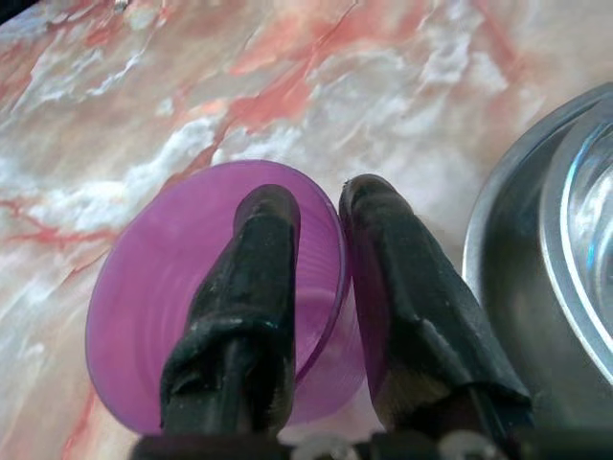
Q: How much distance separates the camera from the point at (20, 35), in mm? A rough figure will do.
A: The point at (20, 35) has a depth from the camera of 521 mm.
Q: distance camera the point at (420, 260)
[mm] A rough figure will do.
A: The point at (420, 260) appears at a camera distance of 65 mm.
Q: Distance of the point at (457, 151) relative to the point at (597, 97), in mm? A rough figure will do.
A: The actual distance between the point at (597, 97) and the point at (457, 151) is close to 62 mm.
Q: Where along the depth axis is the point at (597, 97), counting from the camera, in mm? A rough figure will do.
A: Relative to the camera, the point at (597, 97) sits at a depth of 150 mm.
